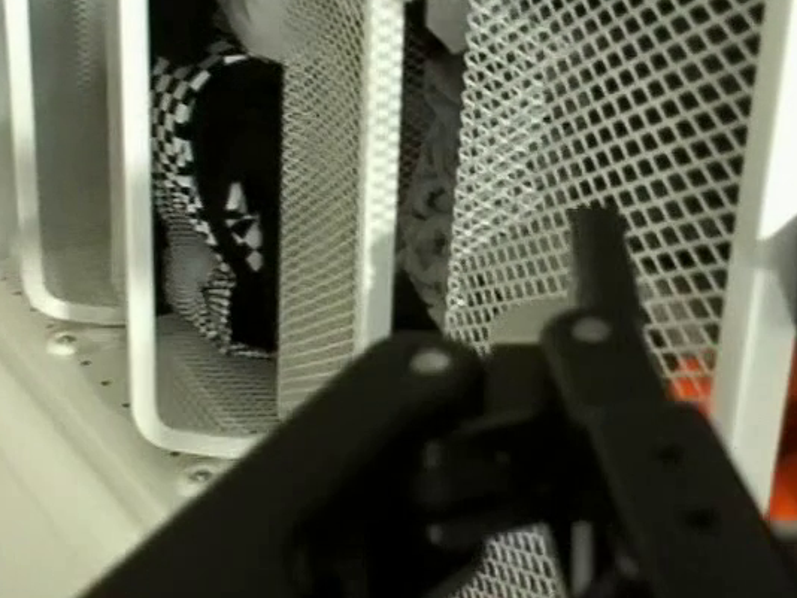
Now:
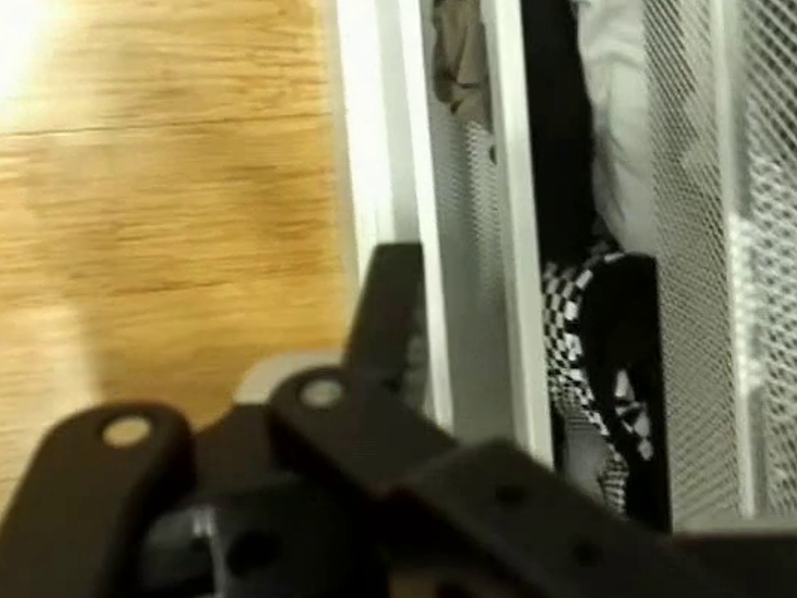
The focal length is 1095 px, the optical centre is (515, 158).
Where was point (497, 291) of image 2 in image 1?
[96, 78]
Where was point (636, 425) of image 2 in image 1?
[247, 237]
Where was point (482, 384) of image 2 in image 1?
[74, 178]
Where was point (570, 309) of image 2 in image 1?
[182, 111]
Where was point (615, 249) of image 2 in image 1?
[237, 51]
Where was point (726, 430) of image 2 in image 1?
[343, 258]
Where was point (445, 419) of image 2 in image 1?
[28, 213]
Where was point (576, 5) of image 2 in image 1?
out of view
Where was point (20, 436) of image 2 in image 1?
out of view
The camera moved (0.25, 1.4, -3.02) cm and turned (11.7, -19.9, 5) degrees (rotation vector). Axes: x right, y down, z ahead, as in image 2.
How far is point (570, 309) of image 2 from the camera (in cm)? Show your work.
Match in image 1: (182, 111)
Lens distortion: small
Corrected for the turn = (182, 111) rotated by (-11.7, 19.9, -5) degrees = (578, 347)
Parallax in y = 347 - 309 = 38 px
Pixels from centre = 347 - 158 = 189 px
Depth = (focal length · move down - pixels from centre · move ahead) / parallax = (1095 · 1.4 - 189 · (-3.02)) / 38 = (1533 - (-570.78)) / 38 = 2103.78 / 38 = 55.4 cm
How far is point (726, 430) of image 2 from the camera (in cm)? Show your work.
Match in image 1: (343, 258)
Lens distortion: small
Corrected for the turn = (343, 258) rotated by (-11.7, 19.9, -5) degrees = (749, 493)
Parallax in y = 493 - 430 = 63 px
Pixels from centre = 493 - 158 = 335 px
Depth = (focal length · move down - pixels from centre · move ahead) / parallax = (1095 · 1.4 - 335 · (-3.02)) / 63 = (1533 - (-1011.7)) / 63 = 2544.7 / 63 = 40.4 cm
